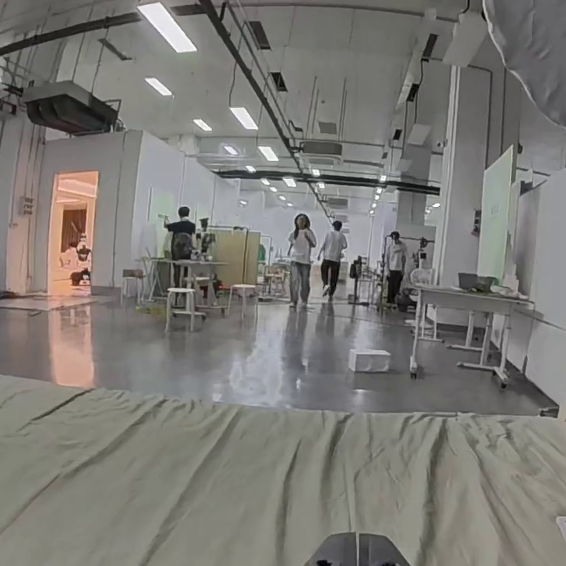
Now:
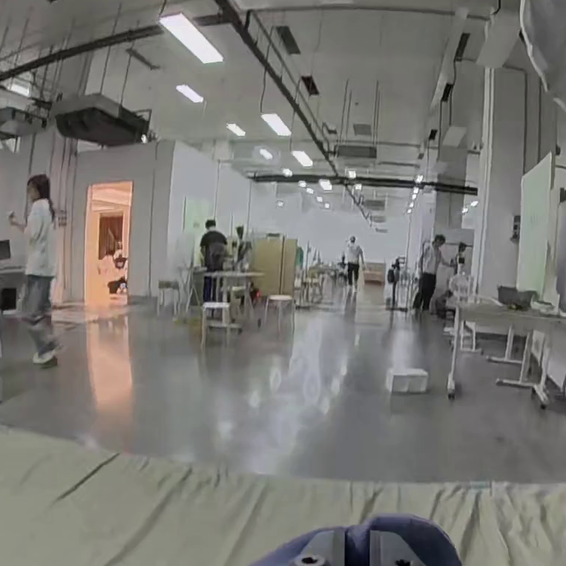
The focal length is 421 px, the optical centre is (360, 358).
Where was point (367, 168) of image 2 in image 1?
[331, 166]
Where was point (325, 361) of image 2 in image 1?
[287, 347]
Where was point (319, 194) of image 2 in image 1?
[282, 193]
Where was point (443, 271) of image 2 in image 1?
[406, 267]
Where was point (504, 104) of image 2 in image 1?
[468, 104]
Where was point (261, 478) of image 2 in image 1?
[234, 406]
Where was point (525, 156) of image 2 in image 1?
[488, 153]
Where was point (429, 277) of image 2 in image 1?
[393, 275]
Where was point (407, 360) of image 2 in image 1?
[370, 344]
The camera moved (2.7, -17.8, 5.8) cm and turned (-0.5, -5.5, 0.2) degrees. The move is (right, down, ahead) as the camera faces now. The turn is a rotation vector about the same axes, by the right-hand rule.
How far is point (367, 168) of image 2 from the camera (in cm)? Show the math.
Match in image 1: (331, 166)
Lens distortion: too large to triangulate
Depth by eye ≈ 706.0 cm
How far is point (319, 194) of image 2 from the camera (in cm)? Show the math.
Match in image 1: (282, 193)
Lens distortion: too large to triangulate
Depth by eye ≈ 682.7 cm
